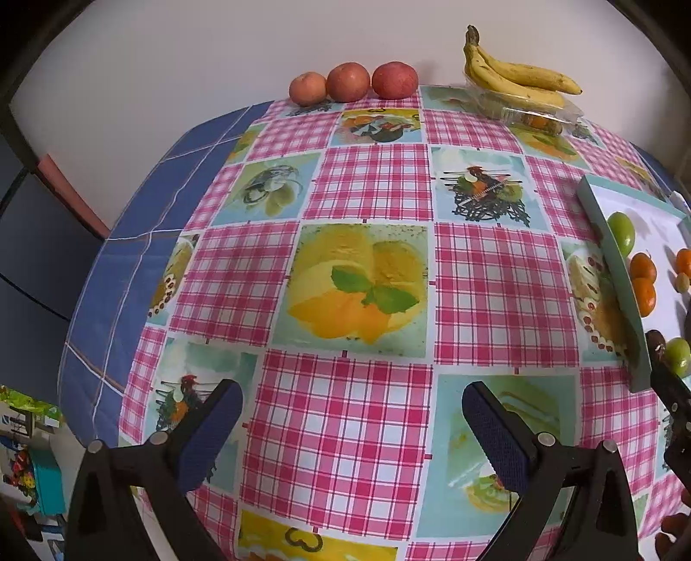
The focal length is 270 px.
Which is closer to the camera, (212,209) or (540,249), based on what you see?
(540,249)

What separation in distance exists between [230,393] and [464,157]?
1.005ft

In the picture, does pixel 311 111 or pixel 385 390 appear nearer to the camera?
pixel 385 390

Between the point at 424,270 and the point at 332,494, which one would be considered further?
the point at 424,270

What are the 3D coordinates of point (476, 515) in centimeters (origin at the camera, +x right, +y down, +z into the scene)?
(8.2, 13.7, 11.5)

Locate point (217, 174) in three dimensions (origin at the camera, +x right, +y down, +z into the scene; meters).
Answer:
(-0.196, -0.192, 0.325)

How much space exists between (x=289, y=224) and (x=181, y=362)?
0.165 m

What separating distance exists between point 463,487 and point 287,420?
5.00 inches

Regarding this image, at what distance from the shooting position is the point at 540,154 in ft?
0.750

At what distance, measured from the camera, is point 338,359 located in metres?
0.181

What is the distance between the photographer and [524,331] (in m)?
0.163

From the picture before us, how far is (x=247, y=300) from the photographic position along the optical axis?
0.708 ft

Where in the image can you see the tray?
(617, 276)

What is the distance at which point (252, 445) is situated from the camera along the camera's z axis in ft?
0.529

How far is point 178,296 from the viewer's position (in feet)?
0.770

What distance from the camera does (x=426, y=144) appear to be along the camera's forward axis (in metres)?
0.261

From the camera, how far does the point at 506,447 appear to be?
0.217ft

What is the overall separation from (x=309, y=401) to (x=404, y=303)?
0.097m
